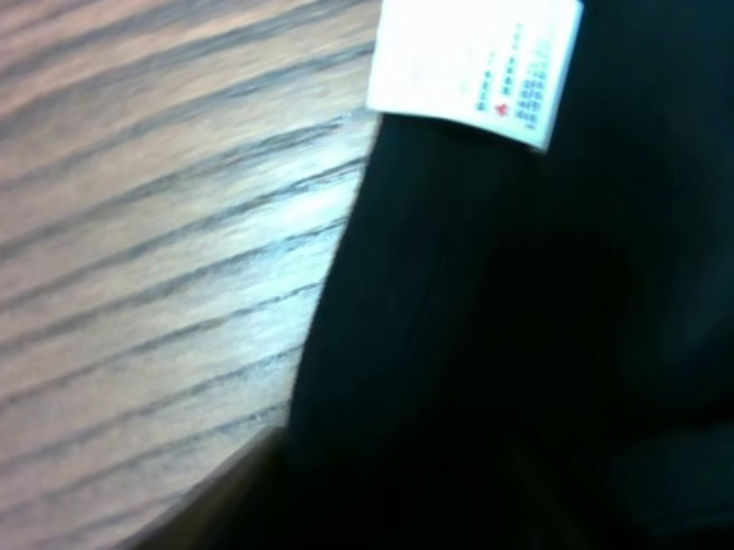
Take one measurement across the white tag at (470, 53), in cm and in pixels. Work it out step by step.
True size ≈ 3.5 cm
Edge pixels: (378, 31), (564, 76)
Apparent size = sqrt((564 - 378)^2 + (76 - 31)^2) = 191 px
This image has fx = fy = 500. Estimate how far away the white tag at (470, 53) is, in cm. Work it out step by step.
Depth = focal length * true size / apparent size = 500 * 3.5 / 191 = 9.2 cm
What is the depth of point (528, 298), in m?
0.092
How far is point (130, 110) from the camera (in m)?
0.097
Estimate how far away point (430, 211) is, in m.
0.091
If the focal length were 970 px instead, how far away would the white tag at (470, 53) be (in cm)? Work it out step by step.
Depth = focal length * true size / apparent size = 970 * 3.5 / 191 = 17.8 cm
